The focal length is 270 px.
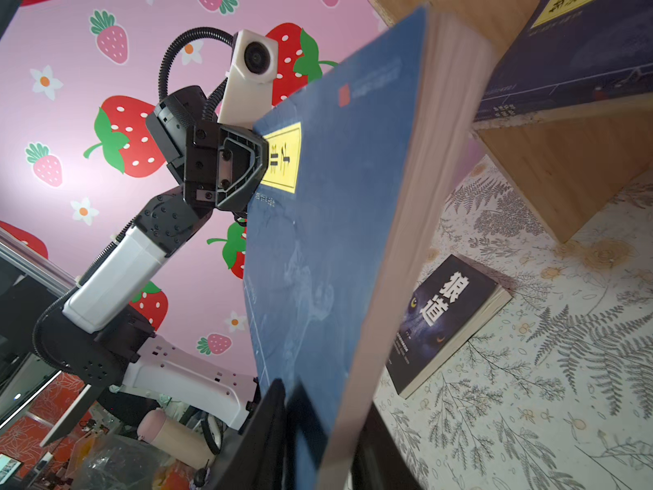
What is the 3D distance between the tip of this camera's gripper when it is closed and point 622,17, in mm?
284

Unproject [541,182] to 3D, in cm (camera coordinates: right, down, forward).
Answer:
(26.0, -7.1, 33.9)

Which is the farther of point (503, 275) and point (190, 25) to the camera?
point (190, 25)

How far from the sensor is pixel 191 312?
74.1 centimetres

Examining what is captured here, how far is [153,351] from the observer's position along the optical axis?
0.42 meters

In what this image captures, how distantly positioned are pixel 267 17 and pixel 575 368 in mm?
771

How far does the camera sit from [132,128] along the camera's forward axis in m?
0.61

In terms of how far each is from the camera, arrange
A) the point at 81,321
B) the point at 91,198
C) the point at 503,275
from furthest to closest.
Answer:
the point at 91,198 > the point at 503,275 > the point at 81,321

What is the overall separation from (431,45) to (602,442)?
35.4cm

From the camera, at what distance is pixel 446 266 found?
1.673 ft

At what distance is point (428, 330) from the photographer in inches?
17.59

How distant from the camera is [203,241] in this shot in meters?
0.70

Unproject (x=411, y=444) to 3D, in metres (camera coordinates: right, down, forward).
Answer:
(0.111, 0.247, 0.372)

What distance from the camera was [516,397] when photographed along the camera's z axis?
1.038 feet

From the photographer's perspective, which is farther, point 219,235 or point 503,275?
point 219,235

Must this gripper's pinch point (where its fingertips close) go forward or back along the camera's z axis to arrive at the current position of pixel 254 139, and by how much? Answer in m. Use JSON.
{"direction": "forward", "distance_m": 0.093}

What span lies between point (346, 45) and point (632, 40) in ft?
1.91

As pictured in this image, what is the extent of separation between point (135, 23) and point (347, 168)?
2.529ft

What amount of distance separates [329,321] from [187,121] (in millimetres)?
288

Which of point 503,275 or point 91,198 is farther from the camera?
point 91,198

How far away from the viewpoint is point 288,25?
0.61 metres

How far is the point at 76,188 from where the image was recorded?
0.63 meters

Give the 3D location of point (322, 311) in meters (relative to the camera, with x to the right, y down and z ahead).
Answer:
(-0.001, 0.018, 0.080)

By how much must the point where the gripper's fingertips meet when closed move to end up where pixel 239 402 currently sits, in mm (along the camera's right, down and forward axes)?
(-136, 186, 343)

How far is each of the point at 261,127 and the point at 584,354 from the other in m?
0.38

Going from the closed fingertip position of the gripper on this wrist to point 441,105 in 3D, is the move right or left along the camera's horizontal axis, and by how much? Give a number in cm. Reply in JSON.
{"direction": "right", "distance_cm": 2.5}

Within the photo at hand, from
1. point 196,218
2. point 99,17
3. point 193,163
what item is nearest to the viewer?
point 193,163
